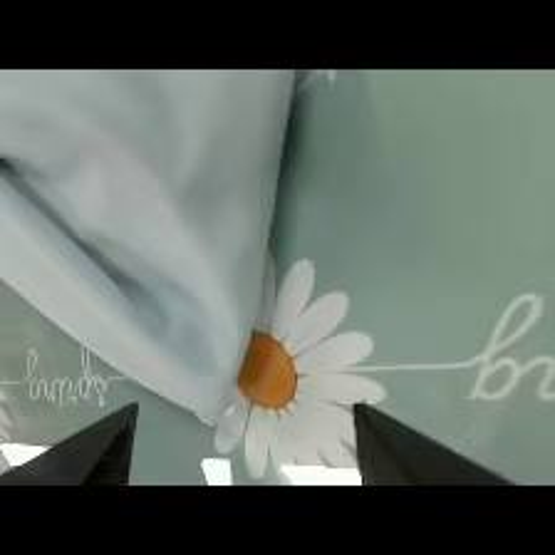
If I'm looking through this camera, how far away is pixel (x=301, y=226)?
A: 12 cm
B: 25 cm
C: 49 cm
Answer:
B
What distance is pixel (x=345, y=239) from the camera at?
A: 24 cm
B: 14 cm
Answer:
A
How long would a straight line from pixel (x=117, y=405) to pixel (x=345, y=239) be?
A: 149 cm
B: 78 cm
C: 40 cm
D: 21 cm
Answer:
D
Could you work out the distance between pixel (x=301, y=226) and pixel (x=481, y=350)?
A: 38 cm
B: 9 cm
C: 19 cm
Answer:
B
depth of pixel (x=21, y=415)
A: 47 cm
B: 100 cm
Answer:
A
Which of the two, pixel (x=117, y=405) or pixel (x=481, y=350), is further from the camera?
A: pixel (x=481, y=350)
B: pixel (x=117, y=405)
Answer:
B
What distance is there between pixel (x=536, y=308) and pixel (x=21, y=415)?
A: 12 cm
B: 6 cm
C: 22 cm
D: 40 cm
Answer:
D
distance from camera to pixel (x=536, y=308)?
A: 20 cm
B: 11 cm
C: 6 cm
Answer:
A
